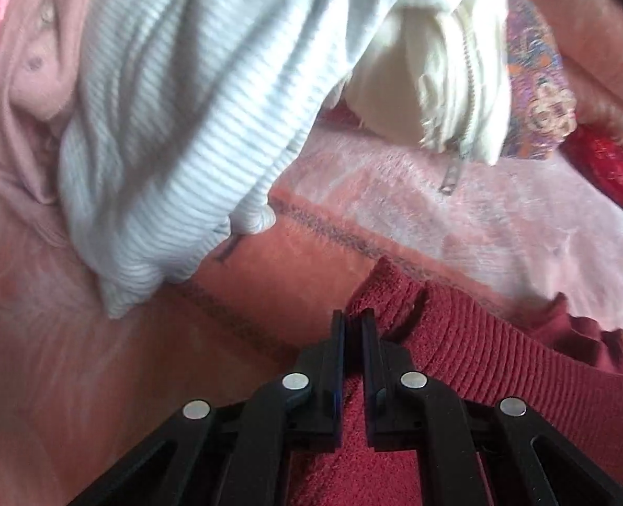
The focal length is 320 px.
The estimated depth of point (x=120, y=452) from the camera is 14.8 cm.
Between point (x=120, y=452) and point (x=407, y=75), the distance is 29.8 cm.
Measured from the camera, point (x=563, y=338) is 19.4 cm away.
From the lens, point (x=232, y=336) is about 20.3 cm away.
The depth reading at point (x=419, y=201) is 28.1 cm.
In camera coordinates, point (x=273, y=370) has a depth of 19.2 cm.
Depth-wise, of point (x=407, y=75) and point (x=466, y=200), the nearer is point (x=407, y=75).
